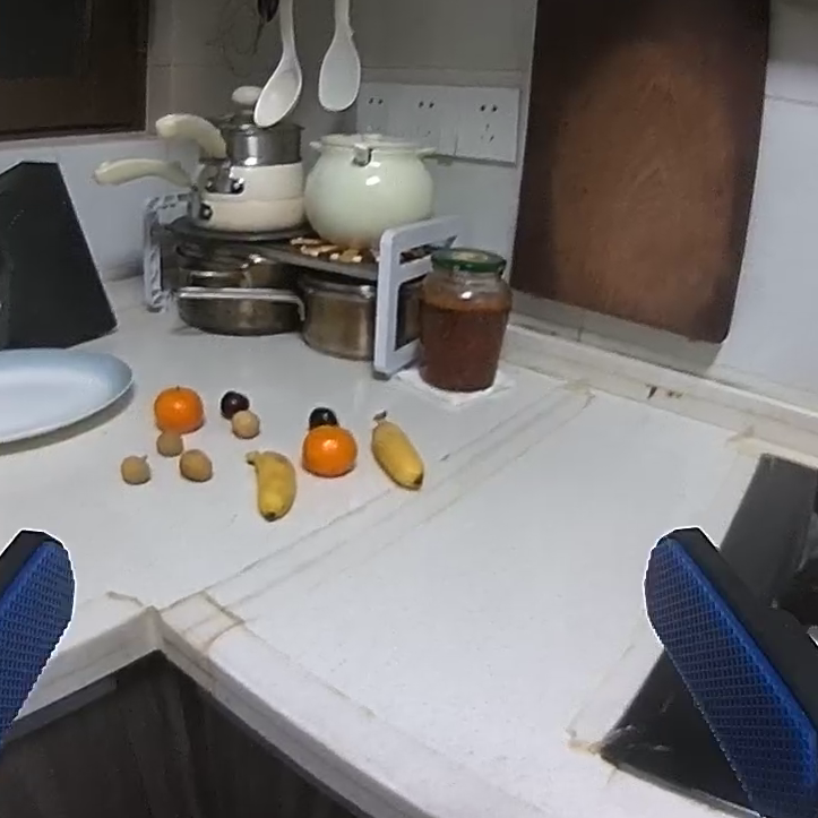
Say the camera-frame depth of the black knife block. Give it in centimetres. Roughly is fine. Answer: 78 cm.
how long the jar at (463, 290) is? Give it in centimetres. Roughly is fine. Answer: 15 cm.
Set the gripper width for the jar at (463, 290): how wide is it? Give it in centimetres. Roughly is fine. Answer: 9 cm.
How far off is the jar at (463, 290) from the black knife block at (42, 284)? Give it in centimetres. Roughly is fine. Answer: 49 cm.
